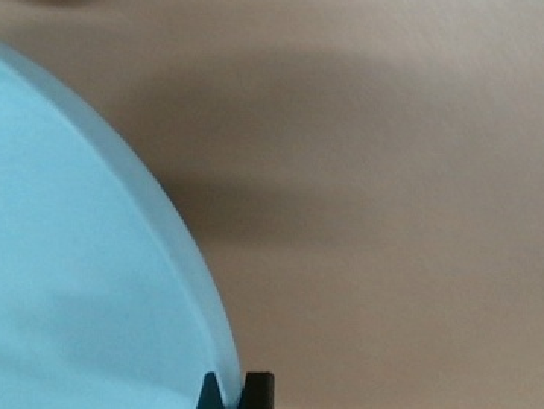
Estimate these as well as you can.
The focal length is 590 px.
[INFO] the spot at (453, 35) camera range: 0.269 m
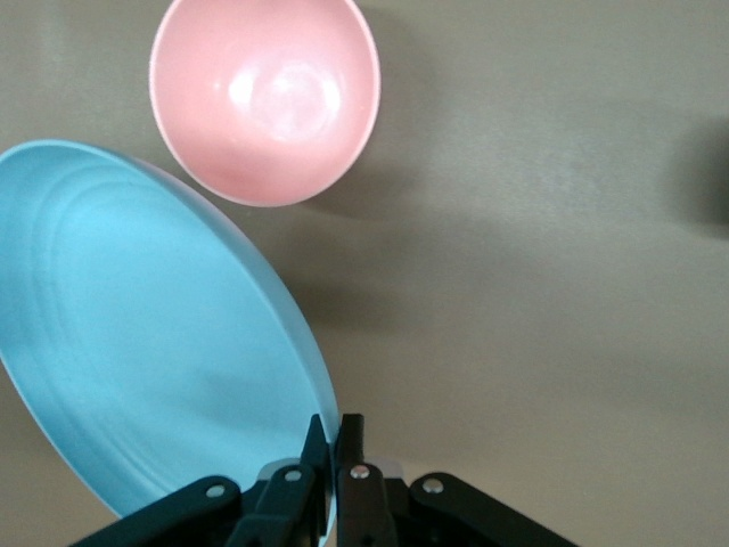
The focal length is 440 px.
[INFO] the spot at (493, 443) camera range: 0.334 m
